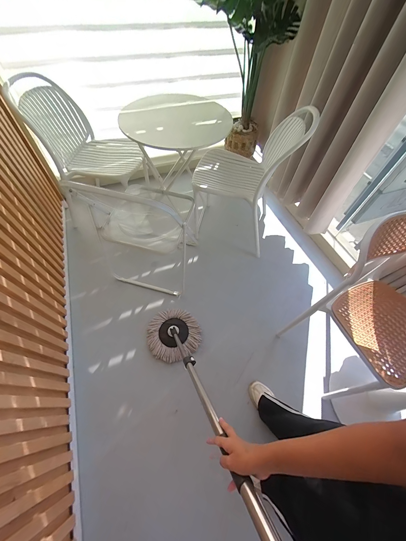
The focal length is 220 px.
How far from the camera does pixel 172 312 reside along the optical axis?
1.276 m

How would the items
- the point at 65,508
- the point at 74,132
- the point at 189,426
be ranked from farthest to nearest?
the point at 74,132, the point at 189,426, the point at 65,508

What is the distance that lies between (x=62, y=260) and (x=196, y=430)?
1230 mm

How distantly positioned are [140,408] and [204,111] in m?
1.567

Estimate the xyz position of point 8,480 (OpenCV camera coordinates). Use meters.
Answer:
(-0.525, 0.566, 0.588)

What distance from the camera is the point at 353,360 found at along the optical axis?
118.9 centimetres

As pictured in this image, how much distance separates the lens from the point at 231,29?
3.809 ft

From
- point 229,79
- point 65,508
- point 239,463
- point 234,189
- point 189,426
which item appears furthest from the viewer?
point 229,79

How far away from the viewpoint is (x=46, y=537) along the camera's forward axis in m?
0.656

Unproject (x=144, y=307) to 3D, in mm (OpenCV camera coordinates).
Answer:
(-346, 219, 1290)

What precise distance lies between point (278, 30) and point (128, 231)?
4.558 ft

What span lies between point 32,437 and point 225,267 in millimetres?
1260

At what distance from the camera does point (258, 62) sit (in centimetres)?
127.2

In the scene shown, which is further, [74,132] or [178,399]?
[74,132]

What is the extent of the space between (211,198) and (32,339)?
4.642 ft

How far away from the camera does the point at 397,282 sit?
98.4 cm

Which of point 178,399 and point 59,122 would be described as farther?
point 59,122

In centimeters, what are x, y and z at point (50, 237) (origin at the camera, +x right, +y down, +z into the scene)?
(-88.5, -19.4, 126.5)

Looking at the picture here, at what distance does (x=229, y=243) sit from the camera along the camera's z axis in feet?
5.005

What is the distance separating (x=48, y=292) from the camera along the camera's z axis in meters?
1.073

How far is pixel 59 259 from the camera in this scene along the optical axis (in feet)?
4.338

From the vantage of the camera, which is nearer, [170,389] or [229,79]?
[170,389]

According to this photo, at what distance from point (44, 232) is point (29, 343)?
658mm
